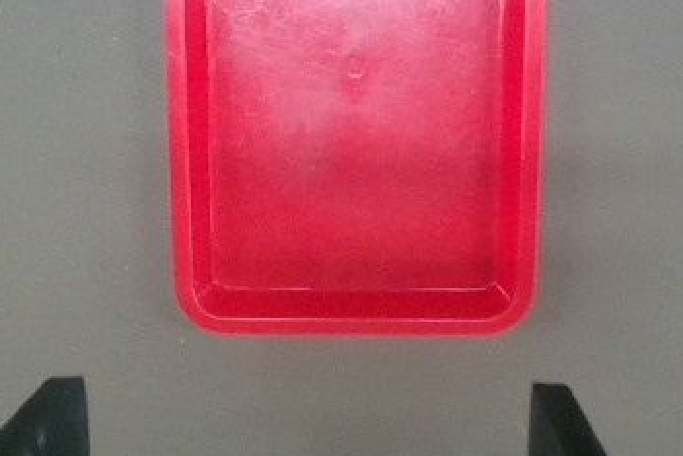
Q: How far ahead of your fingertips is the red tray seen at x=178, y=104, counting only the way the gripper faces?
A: 37 cm
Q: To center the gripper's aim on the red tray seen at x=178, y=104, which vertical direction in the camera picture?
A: up
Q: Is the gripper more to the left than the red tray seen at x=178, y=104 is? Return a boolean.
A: false
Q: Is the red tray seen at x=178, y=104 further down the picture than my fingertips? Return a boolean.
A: false
